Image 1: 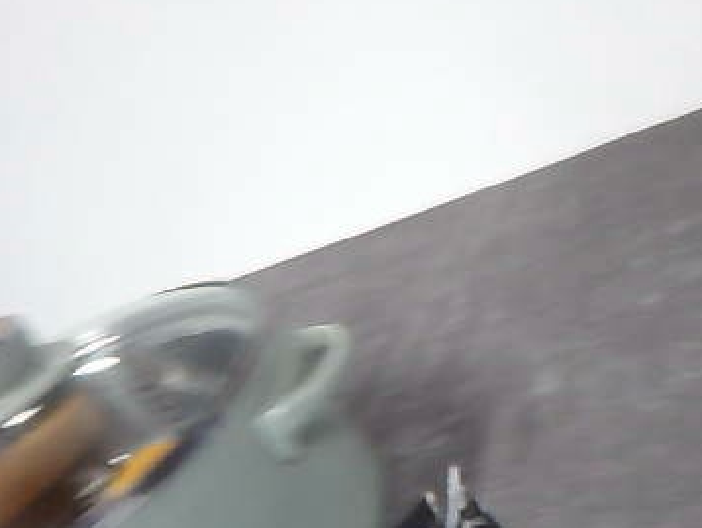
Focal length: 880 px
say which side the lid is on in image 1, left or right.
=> left
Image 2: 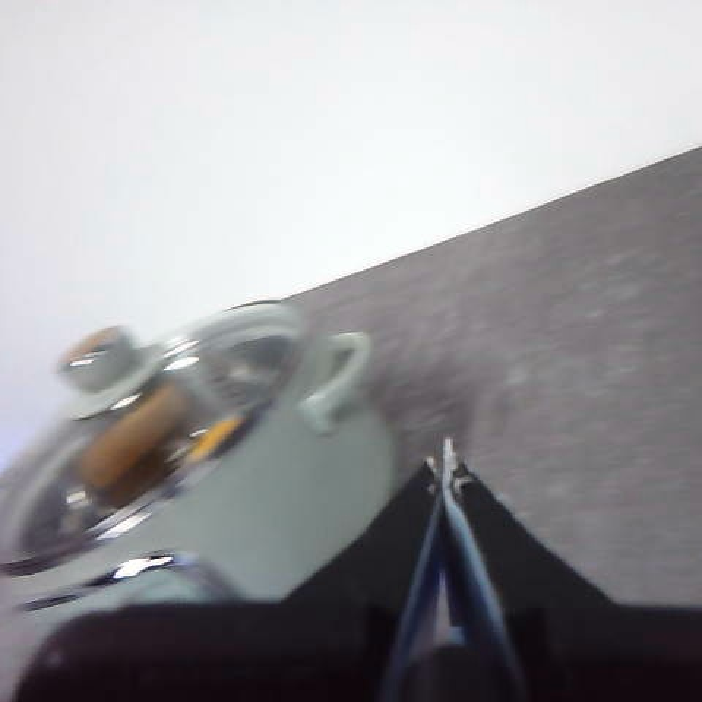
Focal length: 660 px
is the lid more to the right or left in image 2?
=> left
